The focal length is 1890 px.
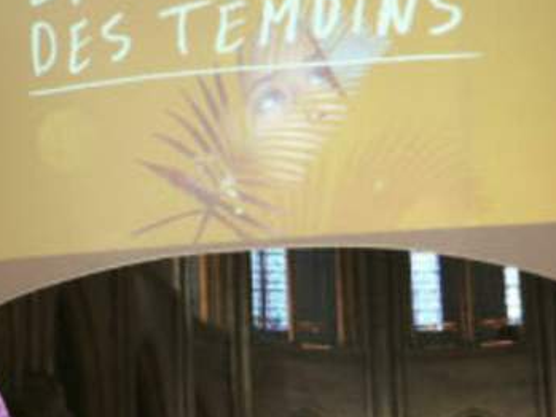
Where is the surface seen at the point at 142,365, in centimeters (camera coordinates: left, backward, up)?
(218, -3045, -253)

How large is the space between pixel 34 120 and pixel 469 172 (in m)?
2.15

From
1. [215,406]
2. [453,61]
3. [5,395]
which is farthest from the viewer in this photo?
[215,406]

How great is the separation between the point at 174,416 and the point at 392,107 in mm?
22627

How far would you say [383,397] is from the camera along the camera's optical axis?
37276 mm

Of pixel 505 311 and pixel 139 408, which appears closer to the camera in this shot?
pixel 139 408

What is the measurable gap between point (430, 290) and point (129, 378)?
37.4 feet

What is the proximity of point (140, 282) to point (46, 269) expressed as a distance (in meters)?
21.0

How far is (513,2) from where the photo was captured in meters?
8.96

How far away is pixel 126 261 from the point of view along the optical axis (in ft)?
29.9

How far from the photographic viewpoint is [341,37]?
9.08 metres

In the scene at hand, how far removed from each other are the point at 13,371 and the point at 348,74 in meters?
14.2

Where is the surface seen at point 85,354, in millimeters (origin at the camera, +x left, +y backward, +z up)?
(2801, -27379, -2118)

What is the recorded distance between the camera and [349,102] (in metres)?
8.98

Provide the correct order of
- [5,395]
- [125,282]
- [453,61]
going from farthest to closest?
1. [125,282]
2. [5,395]
3. [453,61]

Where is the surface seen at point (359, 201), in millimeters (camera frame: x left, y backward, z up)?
(-379, -8898, 33)

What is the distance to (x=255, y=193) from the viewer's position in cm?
902

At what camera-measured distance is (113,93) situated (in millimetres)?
9213

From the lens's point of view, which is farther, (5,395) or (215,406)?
(215,406)

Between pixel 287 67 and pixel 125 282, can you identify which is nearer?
pixel 287 67

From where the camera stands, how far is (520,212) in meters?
8.81

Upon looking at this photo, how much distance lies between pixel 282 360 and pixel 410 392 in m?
2.71

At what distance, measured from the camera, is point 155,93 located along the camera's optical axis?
30.2ft
